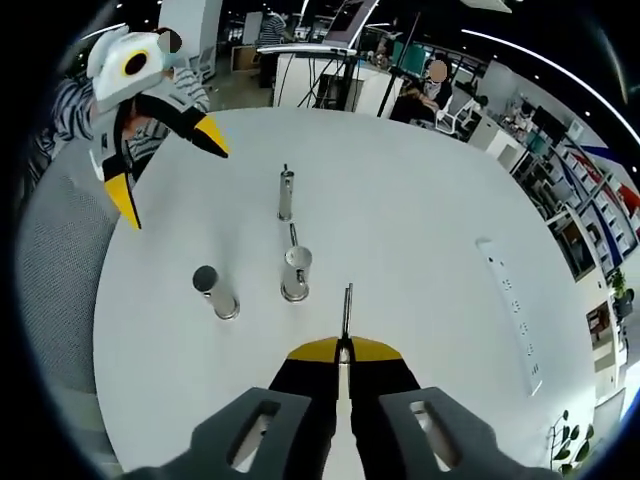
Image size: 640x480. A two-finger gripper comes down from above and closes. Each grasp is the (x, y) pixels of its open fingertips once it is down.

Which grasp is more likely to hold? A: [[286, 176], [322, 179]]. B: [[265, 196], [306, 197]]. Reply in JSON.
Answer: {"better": "B", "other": "misses"}

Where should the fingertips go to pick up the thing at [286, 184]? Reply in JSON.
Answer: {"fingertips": [[275, 202], [296, 187]]}

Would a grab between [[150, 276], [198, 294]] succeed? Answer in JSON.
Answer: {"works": false, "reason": "finger_hits_object"}

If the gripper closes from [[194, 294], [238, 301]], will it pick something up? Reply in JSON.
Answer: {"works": true}

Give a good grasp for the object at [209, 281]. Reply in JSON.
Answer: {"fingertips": [[197, 310], [235, 278]]}

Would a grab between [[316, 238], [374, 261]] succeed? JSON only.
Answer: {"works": false, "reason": "misses"}

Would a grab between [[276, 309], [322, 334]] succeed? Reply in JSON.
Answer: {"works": false, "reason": "misses"}

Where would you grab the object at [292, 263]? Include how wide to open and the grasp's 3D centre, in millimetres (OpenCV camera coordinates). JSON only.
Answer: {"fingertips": [[272, 272], [320, 277]], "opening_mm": 40, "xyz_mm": [-30, 25, 170]}

